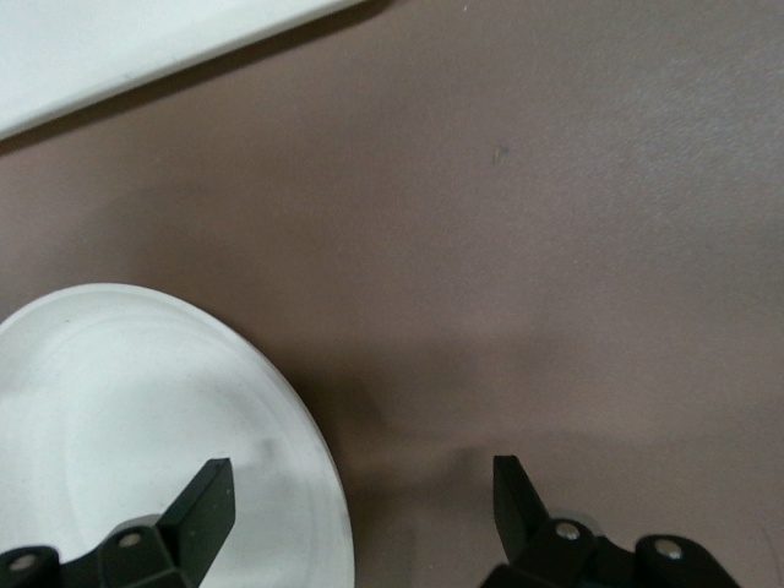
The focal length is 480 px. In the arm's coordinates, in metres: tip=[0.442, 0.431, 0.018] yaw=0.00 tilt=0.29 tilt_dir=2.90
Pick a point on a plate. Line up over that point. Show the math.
Plate: pixel (129, 388)
Spot straight below the gripper: (380, 448)
Gap right in the image ≈ -0.109 m
Gap up in the image ≈ 0.019 m
Image right, in the arm's axes = (cos(yaw), sin(yaw)) = (cos(0.00), sin(0.00)) = (1.000, 0.000)
Image up, in the arm's axes = (-sin(yaw), cos(yaw)) = (0.000, 1.000)
Move = gap right × image right + gap up × image up = -0.109 × (1.000, 0.000) + 0.019 × (0.000, 1.000) = (-0.109, 0.019) m
Goal = tip + move = (0.442, 0.431) + (-0.109, 0.019) = (0.333, 0.450) m
Distance to move = √((-0.109)² + 0.019²) = 0.111 m
Already lined up (within 0.02 m)? 0.111 ≥ 0.02, so no
